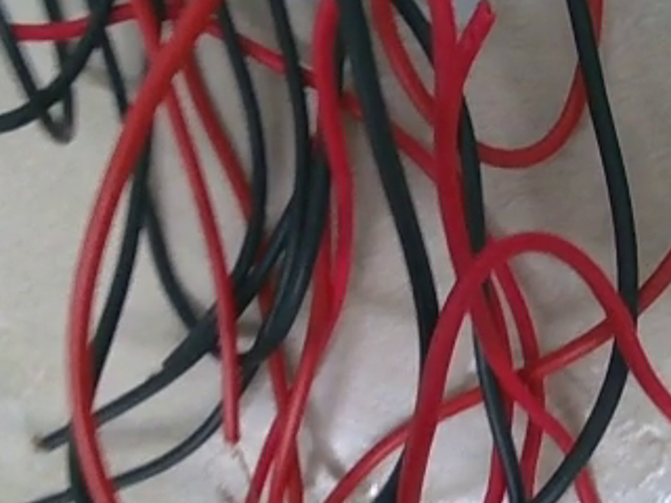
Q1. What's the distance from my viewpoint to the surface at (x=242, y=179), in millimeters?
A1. 166 millimeters

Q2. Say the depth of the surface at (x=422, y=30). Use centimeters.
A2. 14.4 centimeters

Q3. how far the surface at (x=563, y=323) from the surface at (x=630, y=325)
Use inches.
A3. 0.6 inches

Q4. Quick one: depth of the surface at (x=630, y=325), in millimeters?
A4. 131 millimeters

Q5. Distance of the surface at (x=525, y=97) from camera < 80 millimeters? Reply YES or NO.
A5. NO

